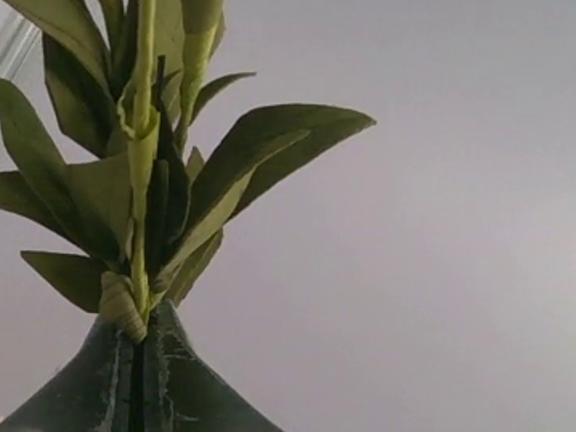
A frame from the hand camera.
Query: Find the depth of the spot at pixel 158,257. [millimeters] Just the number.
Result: 126
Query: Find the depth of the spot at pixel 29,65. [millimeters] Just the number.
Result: 698
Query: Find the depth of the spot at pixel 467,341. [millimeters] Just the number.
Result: 657
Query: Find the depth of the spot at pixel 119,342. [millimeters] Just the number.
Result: 111
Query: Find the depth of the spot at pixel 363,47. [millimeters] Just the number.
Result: 697
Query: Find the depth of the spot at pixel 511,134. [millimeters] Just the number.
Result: 686
